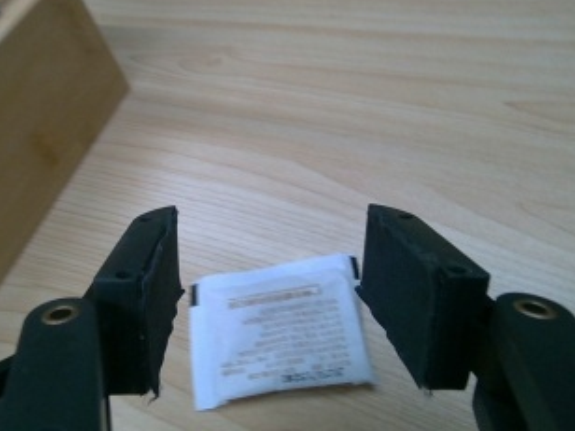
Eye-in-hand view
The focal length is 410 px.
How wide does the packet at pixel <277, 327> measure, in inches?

1.8

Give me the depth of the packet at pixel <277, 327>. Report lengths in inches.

6.0

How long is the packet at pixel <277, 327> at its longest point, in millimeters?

65

